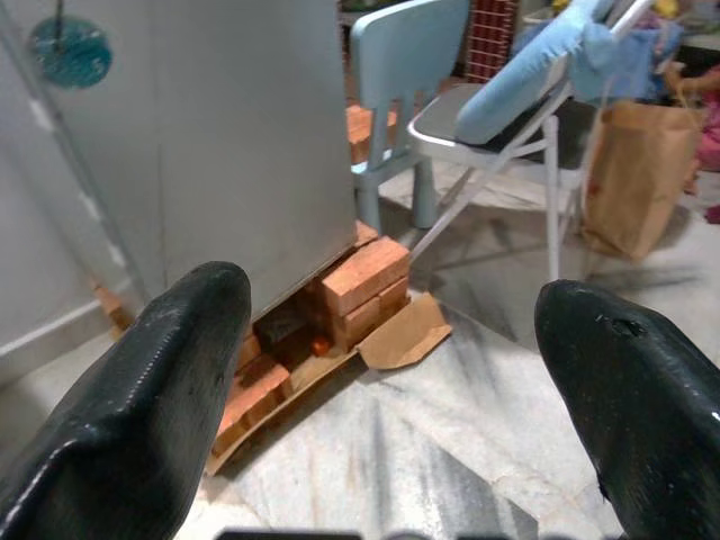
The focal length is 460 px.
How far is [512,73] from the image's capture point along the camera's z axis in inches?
29.89

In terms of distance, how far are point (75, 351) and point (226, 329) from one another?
124.3 centimetres

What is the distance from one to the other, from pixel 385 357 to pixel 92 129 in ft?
2.19

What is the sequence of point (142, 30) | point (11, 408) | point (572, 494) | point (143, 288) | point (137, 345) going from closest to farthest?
point (137, 345) → point (142, 30) → point (143, 288) → point (572, 494) → point (11, 408)

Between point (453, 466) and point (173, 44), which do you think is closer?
point (173, 44)

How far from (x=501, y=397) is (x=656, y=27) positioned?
136.7cm

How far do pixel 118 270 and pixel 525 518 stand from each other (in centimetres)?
75.9

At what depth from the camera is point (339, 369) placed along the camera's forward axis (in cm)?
96.8

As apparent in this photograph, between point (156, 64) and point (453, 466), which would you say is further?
point (453, 466)

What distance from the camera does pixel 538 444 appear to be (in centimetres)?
85.6

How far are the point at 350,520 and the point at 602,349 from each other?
2.671ft

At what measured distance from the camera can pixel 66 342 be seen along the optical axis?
43.01 inches

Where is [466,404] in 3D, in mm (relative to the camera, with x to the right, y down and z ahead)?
(204, 273, 923)

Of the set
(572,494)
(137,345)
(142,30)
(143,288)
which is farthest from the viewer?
(572,494)

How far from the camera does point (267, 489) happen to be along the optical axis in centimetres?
81.5

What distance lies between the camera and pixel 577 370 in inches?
3.36

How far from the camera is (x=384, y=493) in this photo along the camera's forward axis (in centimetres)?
80.6

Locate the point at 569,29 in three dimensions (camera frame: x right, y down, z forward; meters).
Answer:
(0.320, -0.376, 0.712)

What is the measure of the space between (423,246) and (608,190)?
52.4cm

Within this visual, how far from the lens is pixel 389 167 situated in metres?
1.13

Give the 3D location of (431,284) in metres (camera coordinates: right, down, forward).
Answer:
(0.171, 0.037, 1.182)

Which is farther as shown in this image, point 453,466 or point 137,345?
point 453,466

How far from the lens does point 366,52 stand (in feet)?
2.90
